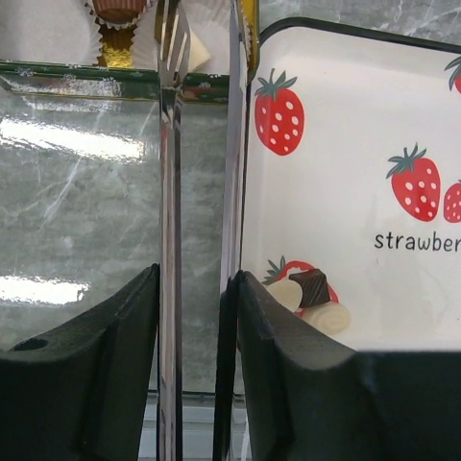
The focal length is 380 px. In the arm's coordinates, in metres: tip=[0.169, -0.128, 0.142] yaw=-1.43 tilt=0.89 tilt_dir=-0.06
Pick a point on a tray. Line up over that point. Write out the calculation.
Tray: pixel (384, 158)
Spot straight below the gripper: (164, 253)
Offset right in the picture ≈ 0.179 m
Offset up in the picture ≈ 0.077 m
Picture right, in the arm's axes = (cos(yaw), sin(yaw)) = (cos(-1.43), sin(-1.43)) = (0.140, -0.990)
Picture up, in the arm's axes = (-sin(yaw), cos(yaw)) = (0.990, 0.140)
Move = offset right * picture right + offset up * picture up = 0.179 * (0.140, -0.990) + 0.077 * (0.990, 0.140) = (0.101, -0.166) m
Goal = tip + move = (0.169, -0.128) + (0.101, -0.166) = (0.270, -0.294) m
Length of the move = sqrt(0.101^2 + (-0.166)^2) = 0.194 m
Lined up already (within 0.02 m)? 0.194 >= 0.02, so no
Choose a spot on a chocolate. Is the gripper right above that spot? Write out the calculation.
Chocolate: pixel (312, 280)
Spot straight below the gripper: (164, 253)
Offset right in the picture ≈ 0.109 m
Offset up in the picture ≈ -0.021 m
Picture right, in the arm's axes = (cos(yaw), sin(yaw)) = (cos(-1.43), sin(-1.43)) = (0.140, -0.990)
Picture up, in the arm's axes = (-sin(yaw), cos(yaw)) = (0.990, 0.140)
Move = offset right * picture right + offset up * picture up = 0.109 * (0.140, -0.990) + (-0.021) * (0.990, 0.140) = (-0.006, -0.111) m
Goal = tip + move = (0.169, -0.128) + (-0.006, -0.111) = (0.163, -0.239) m
Length of the move = sqrt((-0.006)^2 + (-0.111)^2) = 0.111 m
Lined up (within 0.02 m)? 0.111 >= 0.02, so no
